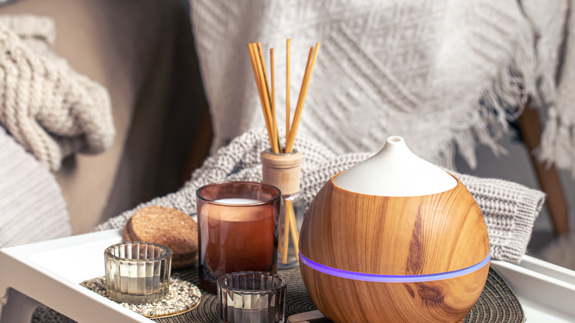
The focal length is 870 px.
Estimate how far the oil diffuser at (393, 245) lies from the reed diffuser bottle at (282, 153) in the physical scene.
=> 21.8 cm
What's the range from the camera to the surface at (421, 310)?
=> 71.6 cm
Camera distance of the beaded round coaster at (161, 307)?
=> 81.5 cm
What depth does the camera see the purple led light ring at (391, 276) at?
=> 70.8 cm
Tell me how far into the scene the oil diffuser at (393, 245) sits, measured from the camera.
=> 70.4 cm
